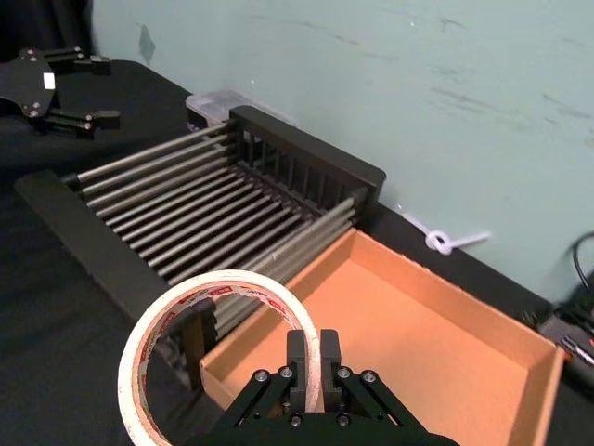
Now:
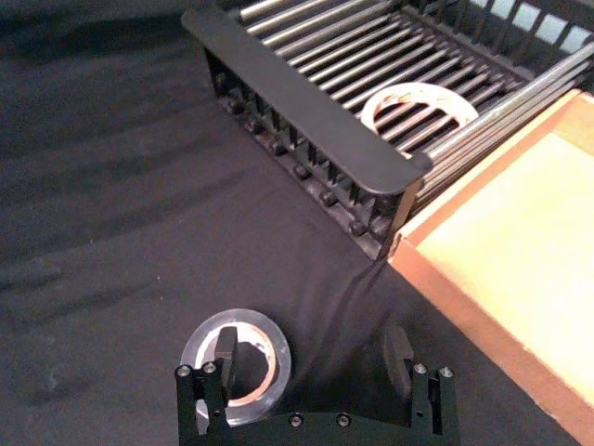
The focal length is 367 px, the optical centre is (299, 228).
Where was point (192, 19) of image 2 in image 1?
[25, 186]
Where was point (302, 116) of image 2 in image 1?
[105, 273]
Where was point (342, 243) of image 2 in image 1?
[165, 377]
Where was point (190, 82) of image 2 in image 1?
[37, 228]
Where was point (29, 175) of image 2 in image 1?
out of view
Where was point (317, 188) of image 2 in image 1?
hidden
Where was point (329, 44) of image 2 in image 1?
[173, 192]
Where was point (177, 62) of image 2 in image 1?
[27, 210]
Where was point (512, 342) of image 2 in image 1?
out of view
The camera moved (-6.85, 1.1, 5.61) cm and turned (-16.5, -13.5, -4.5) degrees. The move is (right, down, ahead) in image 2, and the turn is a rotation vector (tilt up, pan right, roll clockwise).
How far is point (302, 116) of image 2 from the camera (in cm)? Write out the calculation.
In image 1: (105, 273)
Lens distortion: small
With the camera's turn undone = (105, 273) rotated by (16.5, 13.5, 4.5) degrees = (205, 156)
Shift in x = 205 - 302 = -97 px
Pixels from centre = 205 - 299 = -94 px
Depth = (focal length * move right - pixels from centre * move ahead) / shift = (367 * (-6.85) - (-94) * 5.61) / (-97) = (-2513.95 - (-527.34)) / (-97) = -1986.61 / (-97) = 20.5 cm
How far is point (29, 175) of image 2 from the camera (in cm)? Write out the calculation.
In image 1: out of view, so can't triangulate
Depth ~ 30.3 cm
